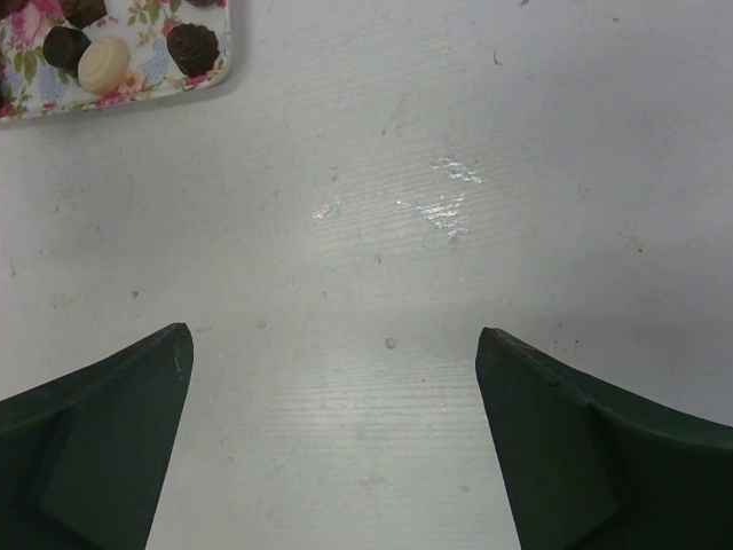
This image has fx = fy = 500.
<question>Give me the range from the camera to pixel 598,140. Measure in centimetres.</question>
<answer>It's 23.9 cm away.</answer>
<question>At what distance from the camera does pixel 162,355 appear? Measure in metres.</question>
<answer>0.122 m.</answer>
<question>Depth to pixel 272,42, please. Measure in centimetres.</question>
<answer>About 28.0 cm.</answer>
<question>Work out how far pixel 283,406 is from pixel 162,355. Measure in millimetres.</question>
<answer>About 182 mm apart.</answer>
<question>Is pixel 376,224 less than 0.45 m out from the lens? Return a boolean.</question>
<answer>true</answer>
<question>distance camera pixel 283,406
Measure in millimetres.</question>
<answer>I'd say 294 mm.</answer>
